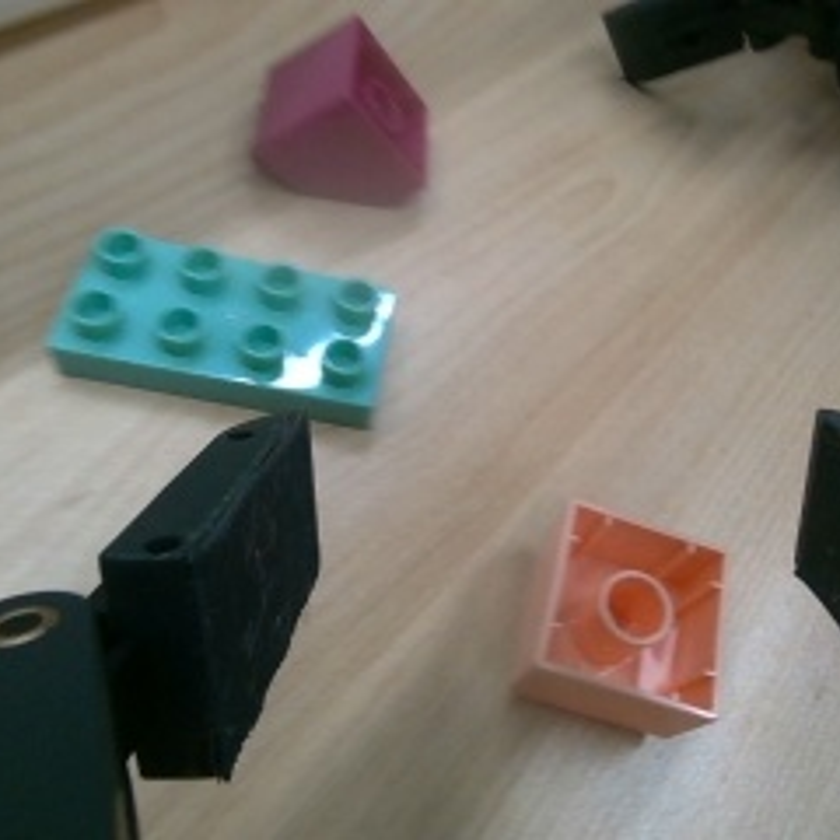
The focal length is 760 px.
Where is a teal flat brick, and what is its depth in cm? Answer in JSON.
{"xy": [222, 327], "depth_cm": 15.4}
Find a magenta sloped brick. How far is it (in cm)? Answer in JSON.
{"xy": [344, 117], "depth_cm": 17.0}
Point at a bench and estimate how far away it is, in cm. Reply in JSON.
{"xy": [652, 299], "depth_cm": 20.0}
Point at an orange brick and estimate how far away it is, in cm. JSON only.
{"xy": [628, 617], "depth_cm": 13.6}
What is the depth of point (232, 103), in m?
0.201
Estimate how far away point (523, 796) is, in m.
0.131
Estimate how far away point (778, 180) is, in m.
0.240
